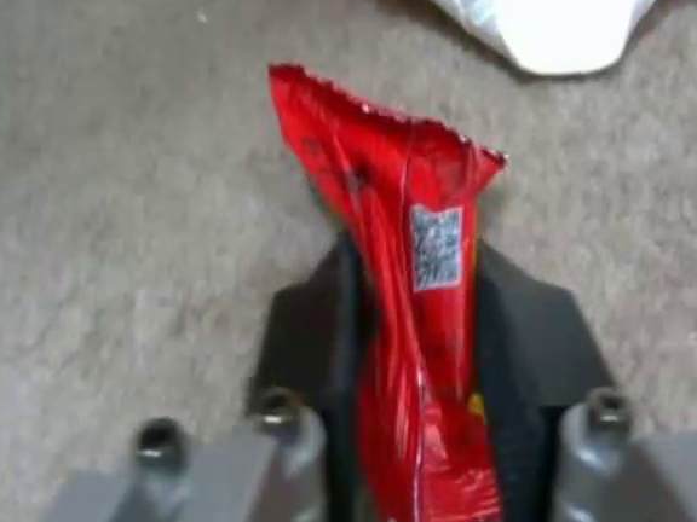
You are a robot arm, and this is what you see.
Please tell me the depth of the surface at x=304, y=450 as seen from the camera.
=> around 8.2 cm
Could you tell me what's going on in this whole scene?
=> A gripper with dark jaws is around a shiny, crinkled red wrapper with a QR code on it. Beneath it is a greyish-beige, carpet-like surface. Part of a white object with some shiny, clear-looking material shows at the top right.
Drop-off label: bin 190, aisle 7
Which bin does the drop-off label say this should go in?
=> Bin 190
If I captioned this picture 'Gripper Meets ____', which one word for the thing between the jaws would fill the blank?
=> Wrapper
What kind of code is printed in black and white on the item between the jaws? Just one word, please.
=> QR
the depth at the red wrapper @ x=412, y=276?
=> around 11.1 cm
